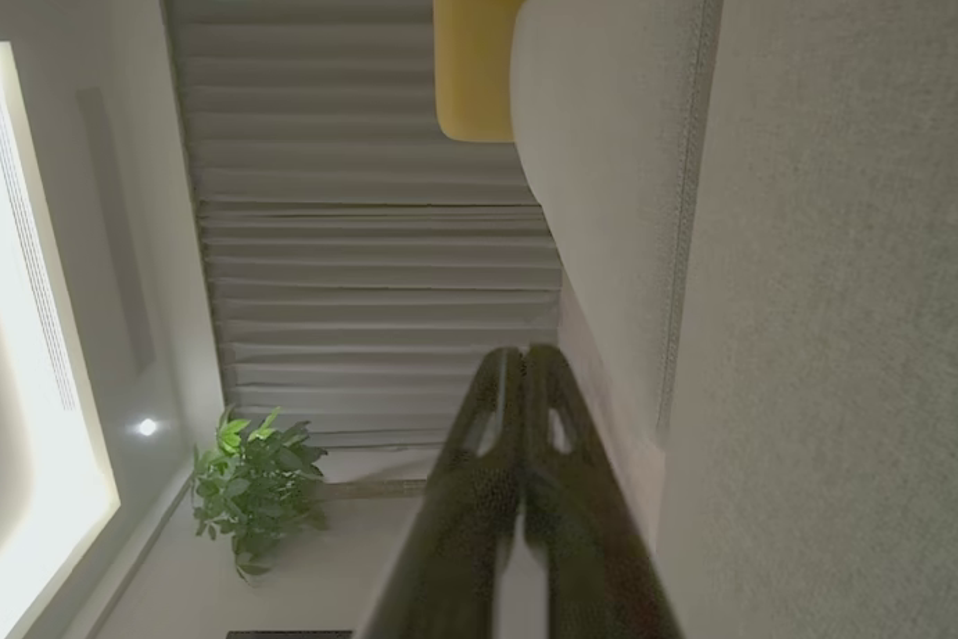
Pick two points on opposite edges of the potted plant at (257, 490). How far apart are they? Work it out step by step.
Physical span: about 75.0 cm
Edges: (257, 422), (257, 575)
Apparent span = 575 - 422 = 153 px
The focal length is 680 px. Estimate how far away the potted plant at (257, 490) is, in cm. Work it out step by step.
Depth = focal length * physical span / apparent span = 680 * 75.0 / 153 = 333.3 cm
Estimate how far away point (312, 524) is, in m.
3.538
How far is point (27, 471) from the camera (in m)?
2.800
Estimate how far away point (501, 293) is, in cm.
401.0
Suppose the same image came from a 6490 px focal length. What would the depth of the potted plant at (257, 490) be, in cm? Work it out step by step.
Depth = focal length * physical span / apparent span = 6490 * 75.0 / 153 = 3181.4 cm
